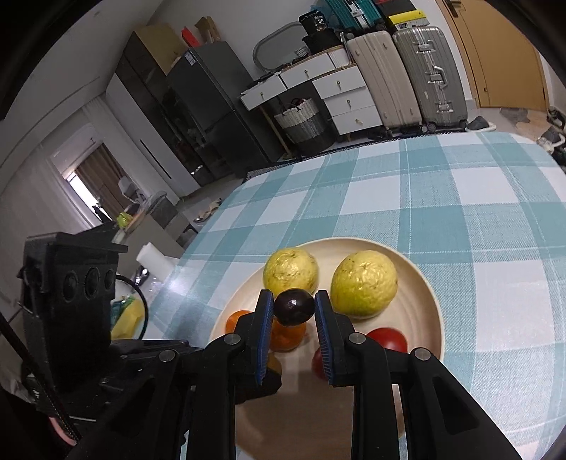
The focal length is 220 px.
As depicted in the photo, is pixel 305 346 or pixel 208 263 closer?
pixel 305 346

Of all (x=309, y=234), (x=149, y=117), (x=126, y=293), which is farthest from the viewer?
(x=149, y=117)

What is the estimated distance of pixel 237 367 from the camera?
0.068m

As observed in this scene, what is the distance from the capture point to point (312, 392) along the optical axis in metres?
0.139

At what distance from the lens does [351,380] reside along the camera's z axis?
0.066 meters

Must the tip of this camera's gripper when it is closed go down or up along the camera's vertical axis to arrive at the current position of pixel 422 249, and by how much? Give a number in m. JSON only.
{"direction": "up", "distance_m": 0.032}

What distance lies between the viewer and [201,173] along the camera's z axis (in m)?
2.660

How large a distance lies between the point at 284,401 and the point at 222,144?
2.349 m

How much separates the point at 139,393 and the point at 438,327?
6.08 inches

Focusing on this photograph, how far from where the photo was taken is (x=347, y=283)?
141 mm

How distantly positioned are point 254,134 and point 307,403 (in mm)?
2046

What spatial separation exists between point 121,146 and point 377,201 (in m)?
3.771

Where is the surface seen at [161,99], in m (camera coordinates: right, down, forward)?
(-1.592, -1.751, 1.814)

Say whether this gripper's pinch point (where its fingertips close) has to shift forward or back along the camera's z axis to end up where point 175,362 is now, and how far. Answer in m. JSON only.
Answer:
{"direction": "back", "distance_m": 0.066}

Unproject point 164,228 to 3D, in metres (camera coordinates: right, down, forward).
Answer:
(-0.939, -0.121, 1.383)

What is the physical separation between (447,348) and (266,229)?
28.9 centimetres

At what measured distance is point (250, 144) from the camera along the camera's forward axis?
1866 mm

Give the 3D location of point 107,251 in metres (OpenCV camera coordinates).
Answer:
(-0.114, 0.004, 0.097)

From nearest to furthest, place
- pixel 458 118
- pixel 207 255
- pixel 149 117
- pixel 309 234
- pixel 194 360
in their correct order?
pixel 194 360 → pixel 309 234 → pixel 207 255 → pixel 458 118 → pixel 149 117

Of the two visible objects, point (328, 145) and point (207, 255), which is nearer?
point (207, 255)

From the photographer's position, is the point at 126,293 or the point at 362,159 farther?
the point at 126,293

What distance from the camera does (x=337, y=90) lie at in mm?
1252

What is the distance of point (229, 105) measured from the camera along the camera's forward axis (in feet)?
5.224

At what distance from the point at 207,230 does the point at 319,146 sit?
1.517m

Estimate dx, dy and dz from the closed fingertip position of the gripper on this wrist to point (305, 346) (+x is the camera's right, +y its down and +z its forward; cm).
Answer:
(0.9, 5.0, 4.2)

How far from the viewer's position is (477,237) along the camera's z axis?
148 mm

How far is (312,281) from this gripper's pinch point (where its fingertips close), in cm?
5.5
